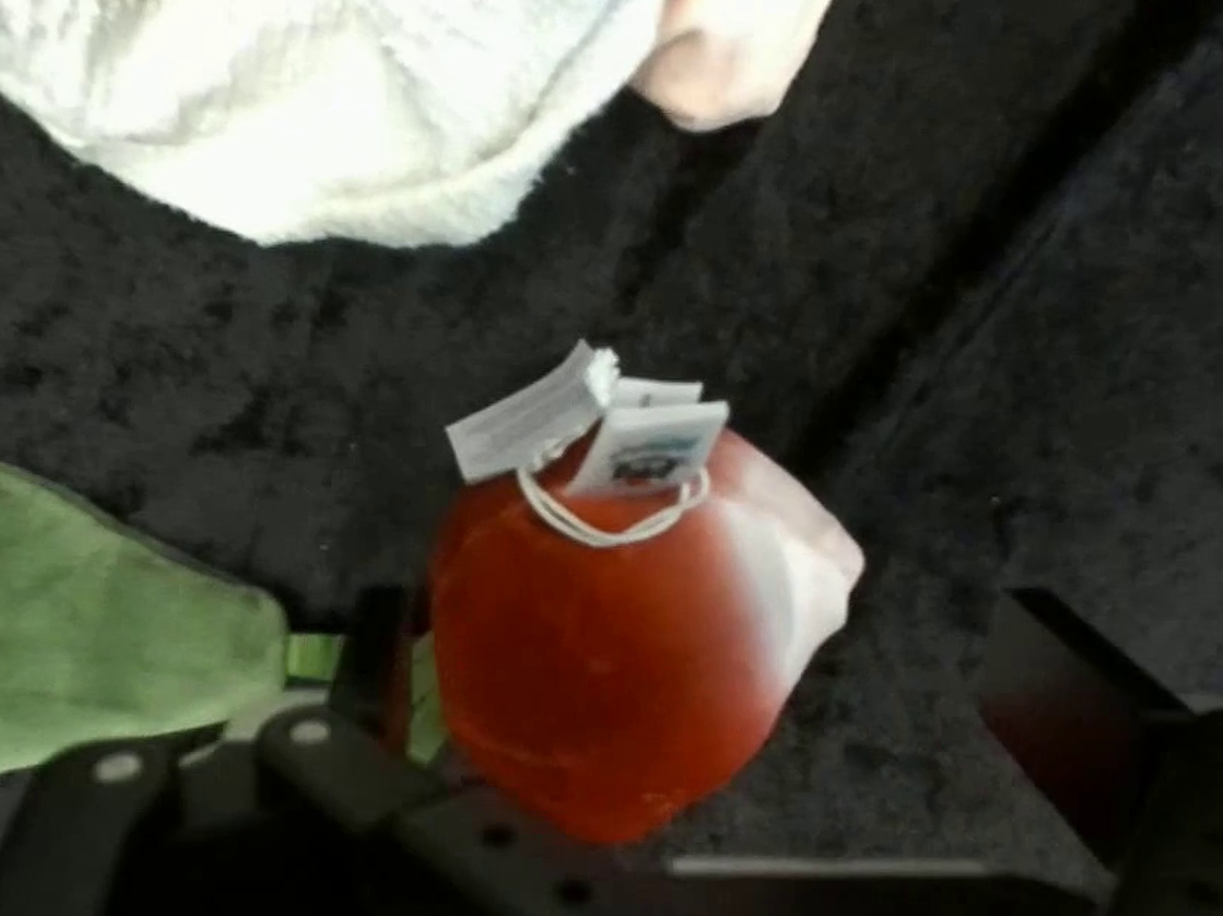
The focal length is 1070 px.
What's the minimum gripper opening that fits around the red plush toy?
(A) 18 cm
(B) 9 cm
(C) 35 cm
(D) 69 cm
B
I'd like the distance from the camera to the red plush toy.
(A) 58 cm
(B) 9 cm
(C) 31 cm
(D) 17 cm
D
